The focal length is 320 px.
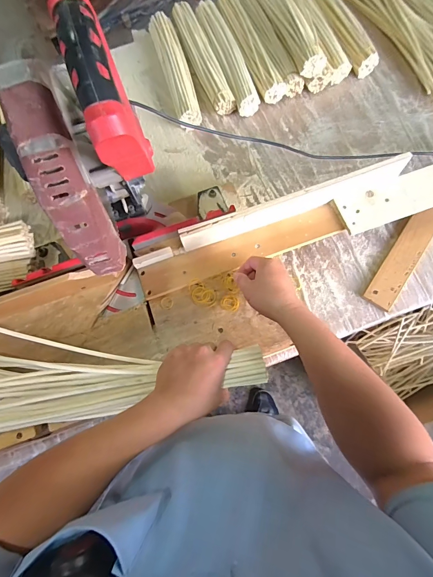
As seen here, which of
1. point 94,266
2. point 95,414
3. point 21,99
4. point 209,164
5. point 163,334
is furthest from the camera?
point 209,164

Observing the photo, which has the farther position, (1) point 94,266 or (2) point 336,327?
(2) point 336,327

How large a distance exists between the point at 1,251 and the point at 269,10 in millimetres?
905

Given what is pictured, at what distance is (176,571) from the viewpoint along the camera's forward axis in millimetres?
226

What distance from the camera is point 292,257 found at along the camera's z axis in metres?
0.722

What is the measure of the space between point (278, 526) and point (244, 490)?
0.049 meters

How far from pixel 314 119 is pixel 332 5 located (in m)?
0.340

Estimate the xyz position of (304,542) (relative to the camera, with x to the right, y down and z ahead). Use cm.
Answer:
(6.8, 19.9, 25.2)

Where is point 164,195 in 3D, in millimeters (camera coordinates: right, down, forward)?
(-126, -225, 779)

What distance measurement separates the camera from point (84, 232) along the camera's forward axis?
0.331 m

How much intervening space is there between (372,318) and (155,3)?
232.3 cm

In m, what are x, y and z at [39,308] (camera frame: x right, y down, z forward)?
(-0.322, 0.037, 0.586)

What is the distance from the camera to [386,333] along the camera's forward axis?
1072 millimetres

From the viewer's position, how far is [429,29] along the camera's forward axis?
83.5 cm

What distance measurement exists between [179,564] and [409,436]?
0.829 feet

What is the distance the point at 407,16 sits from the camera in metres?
0.863

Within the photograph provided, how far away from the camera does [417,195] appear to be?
597 mm

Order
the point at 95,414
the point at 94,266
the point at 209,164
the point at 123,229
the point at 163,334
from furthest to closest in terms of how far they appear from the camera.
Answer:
the point at 209,164
the point at 123,229
the point at 163,334
the point at 95,414
the point at 94,266

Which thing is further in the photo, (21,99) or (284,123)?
(284,123)

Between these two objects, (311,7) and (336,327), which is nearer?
(336,327)

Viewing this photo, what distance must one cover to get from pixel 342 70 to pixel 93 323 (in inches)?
34.11

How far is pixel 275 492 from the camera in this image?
0.310 m

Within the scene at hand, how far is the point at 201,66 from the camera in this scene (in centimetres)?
84.9
